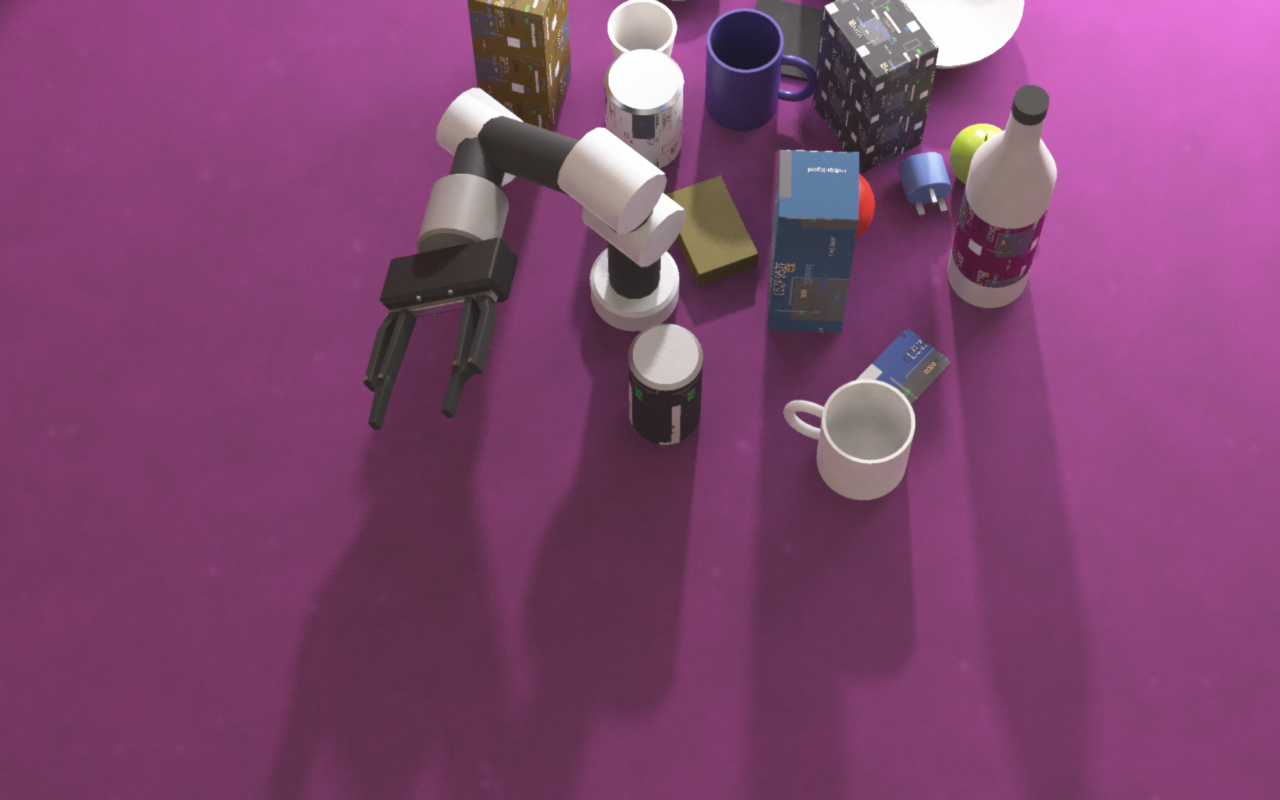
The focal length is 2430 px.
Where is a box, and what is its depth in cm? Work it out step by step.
Position in the image: (713, 232)
Endpoints: (679, 244), (740, 216)
Apparent size = √((740 − 679)² + (244 − 216)²) = 67 px
Actual size ≈ 6.5 cm
Distance from the camera = focal length × actual size ÷ apparent size = 2430 × 6.5 ÷ 67 = 235.7 cm
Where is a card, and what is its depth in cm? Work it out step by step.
Position in the image: (907, 365)
Endpoints: (884, 352), (923, 390)
Apparent size = √((923 − 884)² + (390 − 352)²) = 54 px
Actual size ≈ 5.2 cm
Distance from the camera = focal length × actual size ÷ apparent size = 2430 × 5.2 ÷ 54 = 234.0 cm
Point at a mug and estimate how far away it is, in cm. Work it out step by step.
Position in the image: (860, 437)
Endpoints: (835, 391), (894, 486)
Apparent size = √((894 − 835)² + (486 − 391)²) = 112 px
Actual size ≈ 10.1 cm
Distance from the camera = focal length × actual size ÷ apparent size = 2430 × 10.1 ÷ 112 = 219.1 cm
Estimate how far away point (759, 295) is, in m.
2.307
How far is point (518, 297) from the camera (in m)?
2.307
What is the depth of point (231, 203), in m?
2.354
